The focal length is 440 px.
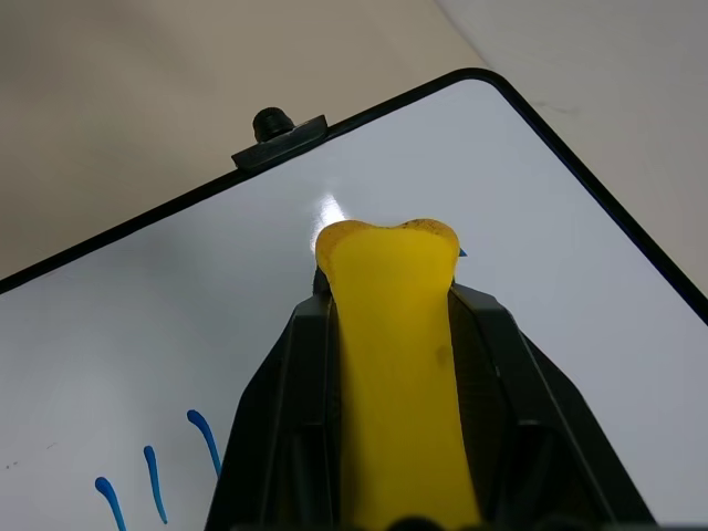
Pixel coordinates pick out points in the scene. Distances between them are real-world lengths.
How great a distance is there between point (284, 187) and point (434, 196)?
0.04m

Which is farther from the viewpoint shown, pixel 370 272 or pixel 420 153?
pixel 420 153

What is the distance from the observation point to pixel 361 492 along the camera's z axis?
0.08 meters

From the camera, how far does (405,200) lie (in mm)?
127

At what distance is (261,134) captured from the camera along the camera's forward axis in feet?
0.43

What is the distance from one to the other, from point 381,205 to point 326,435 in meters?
0.08

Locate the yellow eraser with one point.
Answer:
(388, 365)

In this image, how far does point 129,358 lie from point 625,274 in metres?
0.14

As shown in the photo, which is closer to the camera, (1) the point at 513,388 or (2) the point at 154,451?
(1) the point at 513,388

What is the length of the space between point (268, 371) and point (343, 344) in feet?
0.07

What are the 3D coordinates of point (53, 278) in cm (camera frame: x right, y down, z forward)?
(-8.9, 0.4, 13.0)

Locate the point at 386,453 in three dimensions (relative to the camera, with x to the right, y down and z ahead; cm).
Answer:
(0.7, 3.5, 8.1)

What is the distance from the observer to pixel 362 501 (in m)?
0.08

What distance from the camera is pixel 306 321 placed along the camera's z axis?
83mm

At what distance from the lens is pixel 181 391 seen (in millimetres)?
117

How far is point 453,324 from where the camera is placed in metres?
0.09

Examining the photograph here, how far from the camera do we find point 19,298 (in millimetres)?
129
